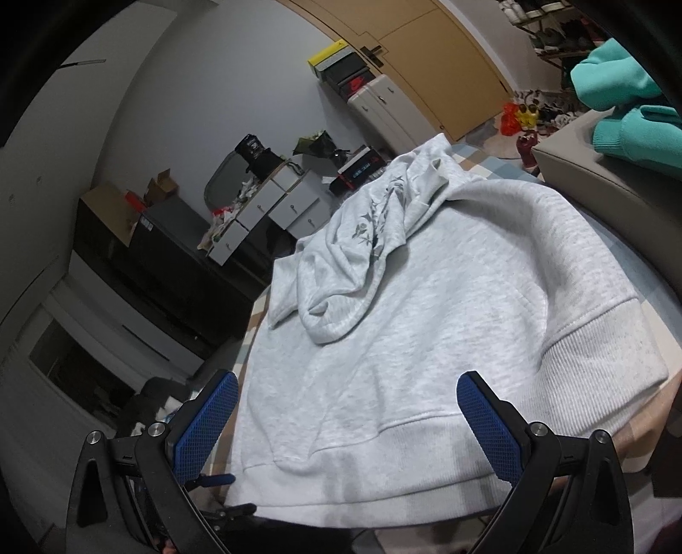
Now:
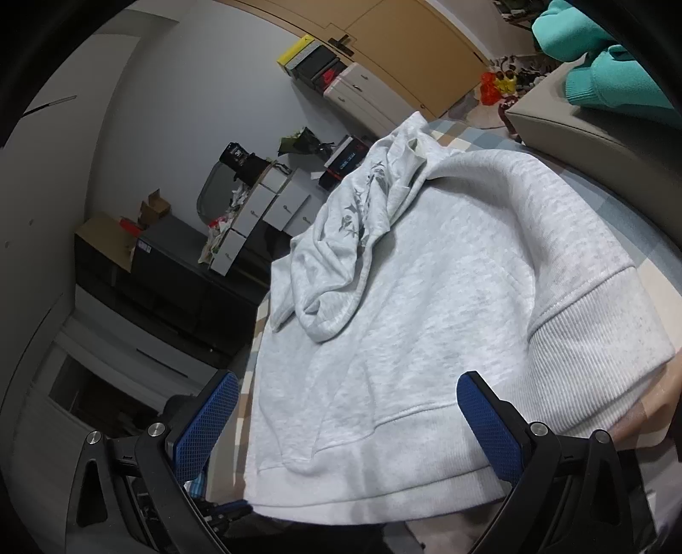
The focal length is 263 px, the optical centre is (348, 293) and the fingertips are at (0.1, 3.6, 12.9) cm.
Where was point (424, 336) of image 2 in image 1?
[440, 345]
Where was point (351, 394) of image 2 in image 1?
[357, 396]
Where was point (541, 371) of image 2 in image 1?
[553, 383]
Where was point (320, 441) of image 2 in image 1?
[320, 441]
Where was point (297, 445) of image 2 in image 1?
[290, 443]
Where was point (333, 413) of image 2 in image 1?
[336, 413]
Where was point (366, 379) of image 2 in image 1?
[375, 383]
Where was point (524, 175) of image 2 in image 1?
[549, 208]
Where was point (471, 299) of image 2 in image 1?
[485, 316]
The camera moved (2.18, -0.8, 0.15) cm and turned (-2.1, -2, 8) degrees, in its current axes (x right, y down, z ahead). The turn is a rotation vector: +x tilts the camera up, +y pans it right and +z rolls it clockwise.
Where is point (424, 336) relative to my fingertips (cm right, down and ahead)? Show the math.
Match in image 1: (440, 345)
Lens distortion: too large to triangulate
Depth by eye ≈ 17.0 cm
Right of the camera ≈ 5.1 cm
Down from the camera ≈ 2.9 cm
Offset = (right, down, depth) − fingertips = (5.1, 2.9, 17.0) − (0.1, 3.6, 12.9) = (5.0, -0.7, 4.1) cm
Would closing now pinch that exact spot? no
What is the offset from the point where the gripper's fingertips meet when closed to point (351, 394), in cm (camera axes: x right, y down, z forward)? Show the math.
Match in image 1: (357, 396)
Lens distortion: small
With the camera's turn undone = (357, 396) rotated by (2.1, 2, -8) degrees = (379, 382)
Disparity in x = 379 − 351 = 28 px
Pixels from centre = 379 − 348 = 31 px
Depth = (focal length × move right − pixels from centre × move ahead) / disparity = (263 × 2.18 − 31 × 0.15) / 28 = (573.34 − 4.65) / 28 = 568.69 / 28 = 20.3 cm
Right of the camera ≈ 0.3 cm
Down from the camera ≈ 8.2 cm
Offset = (right, down, depth) − fingertips = (0.3, 8.2, 20.3) − (0.1, 3.6, 12.9) = (0.2, 4.6, 7.4) cm
Would closing now pinch that exact spot? no
